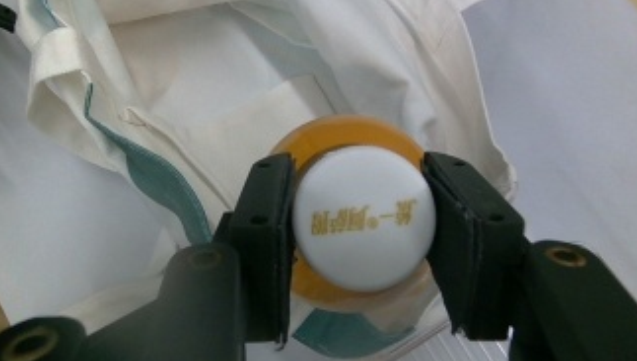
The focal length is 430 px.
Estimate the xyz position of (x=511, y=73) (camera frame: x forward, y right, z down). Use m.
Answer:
(0.308, 0.141, -0.078)

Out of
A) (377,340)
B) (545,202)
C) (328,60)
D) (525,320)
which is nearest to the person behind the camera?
(525,320)

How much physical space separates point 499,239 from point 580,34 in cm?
30.9

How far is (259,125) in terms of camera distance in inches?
12.02

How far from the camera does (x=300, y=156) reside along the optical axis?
0.113 metres

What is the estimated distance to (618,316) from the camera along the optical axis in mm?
56

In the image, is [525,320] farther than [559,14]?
No

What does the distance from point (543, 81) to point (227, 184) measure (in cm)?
23.8

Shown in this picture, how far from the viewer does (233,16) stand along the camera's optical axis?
31.2 cm

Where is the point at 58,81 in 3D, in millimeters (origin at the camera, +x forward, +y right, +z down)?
(215, -133, -50)

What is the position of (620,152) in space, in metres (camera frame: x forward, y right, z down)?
(0.298, 0.212, -0.020)

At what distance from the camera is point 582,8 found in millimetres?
312

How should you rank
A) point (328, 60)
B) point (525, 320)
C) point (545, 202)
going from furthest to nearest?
point (545, 202) → point (328, 60) → point (525, 320)

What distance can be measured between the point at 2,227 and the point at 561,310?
1.174 ft

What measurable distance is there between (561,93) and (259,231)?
11.95 inches

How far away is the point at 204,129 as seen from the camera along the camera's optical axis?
305 mm

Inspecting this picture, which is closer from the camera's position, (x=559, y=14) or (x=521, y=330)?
(x=521, y=330)

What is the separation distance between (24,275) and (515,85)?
0.374 meters

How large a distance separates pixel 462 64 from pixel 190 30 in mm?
198

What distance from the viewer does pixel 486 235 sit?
0.243 feet

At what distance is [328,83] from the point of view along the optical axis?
30.5 cm

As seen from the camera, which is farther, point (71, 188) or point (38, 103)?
point (71, 188)

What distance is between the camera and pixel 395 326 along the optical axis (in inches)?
6.38
